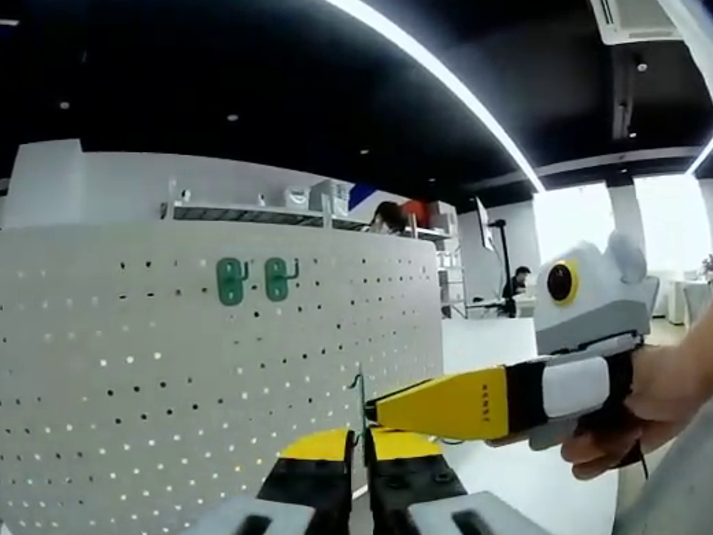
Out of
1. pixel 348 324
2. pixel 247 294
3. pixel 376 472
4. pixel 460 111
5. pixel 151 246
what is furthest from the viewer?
pixel 460 111

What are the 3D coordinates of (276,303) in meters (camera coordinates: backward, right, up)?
(-0.285, -0.081, -0.036)

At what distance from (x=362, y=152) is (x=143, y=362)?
3.65m

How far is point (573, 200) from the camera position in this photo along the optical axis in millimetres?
4196

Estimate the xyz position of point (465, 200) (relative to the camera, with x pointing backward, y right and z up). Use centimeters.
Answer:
(-512.0, 204.7, 128.2)

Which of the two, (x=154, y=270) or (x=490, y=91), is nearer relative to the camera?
(x=154, y=270)

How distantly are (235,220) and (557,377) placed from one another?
2815 millimetres

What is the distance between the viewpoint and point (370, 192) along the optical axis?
4100 millimetres

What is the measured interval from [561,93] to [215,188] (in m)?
3.91

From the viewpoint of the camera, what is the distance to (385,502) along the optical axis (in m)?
0.06

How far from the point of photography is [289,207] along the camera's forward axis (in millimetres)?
2602

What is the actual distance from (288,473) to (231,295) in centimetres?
21.0

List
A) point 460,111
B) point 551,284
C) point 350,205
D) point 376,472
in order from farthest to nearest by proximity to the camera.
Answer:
point 350,205 → point 460,111 → point 551,284 → point 376,472

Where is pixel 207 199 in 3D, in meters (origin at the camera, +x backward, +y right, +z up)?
(-2.485, -1.423, 0.678)

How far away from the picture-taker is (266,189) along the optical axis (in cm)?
294.3

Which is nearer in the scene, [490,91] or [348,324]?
[348,324]

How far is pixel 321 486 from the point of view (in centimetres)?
6.5

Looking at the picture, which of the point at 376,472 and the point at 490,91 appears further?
the point at 490,91

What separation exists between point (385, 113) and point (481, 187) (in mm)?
2693

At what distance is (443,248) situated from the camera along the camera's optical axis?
441.7 centimetres

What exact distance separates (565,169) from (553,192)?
2.766 feet

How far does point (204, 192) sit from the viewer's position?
2.47m

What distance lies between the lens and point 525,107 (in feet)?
8.68
